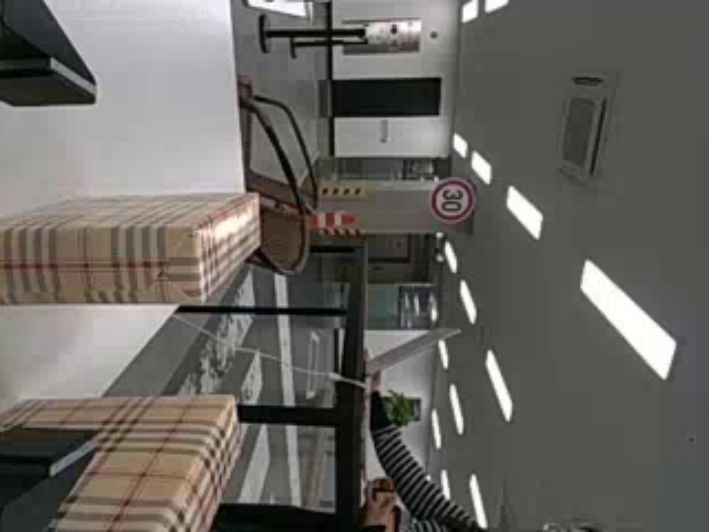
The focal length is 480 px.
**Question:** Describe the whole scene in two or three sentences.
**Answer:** The photo is turned on its side and shows a large indoor room with rows of bright ceiling lights. Two box-shaped objects with a beige plaid pattern sit on a white surface in the foreground, with dark parts at the edge of the view. Behind them are a chair, a dark-framed table, a person in a black and white striped top with what looks like a laptop, and a round sign reading 30.

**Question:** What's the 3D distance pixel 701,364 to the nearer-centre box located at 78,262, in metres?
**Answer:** About 3.15 m.

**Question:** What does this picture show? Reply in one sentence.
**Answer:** It is a sideways view of an indoor room with two beige plaid box-shaped objects on a white surface and a person in a striped top behind them.

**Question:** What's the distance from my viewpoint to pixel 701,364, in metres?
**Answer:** About 2.64 m.

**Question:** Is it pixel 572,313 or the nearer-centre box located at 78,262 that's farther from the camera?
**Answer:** Pixel 572,313.

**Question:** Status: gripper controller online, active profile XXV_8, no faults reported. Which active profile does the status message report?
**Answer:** XXV_8

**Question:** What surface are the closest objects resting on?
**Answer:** They are resting on a plain white surface.

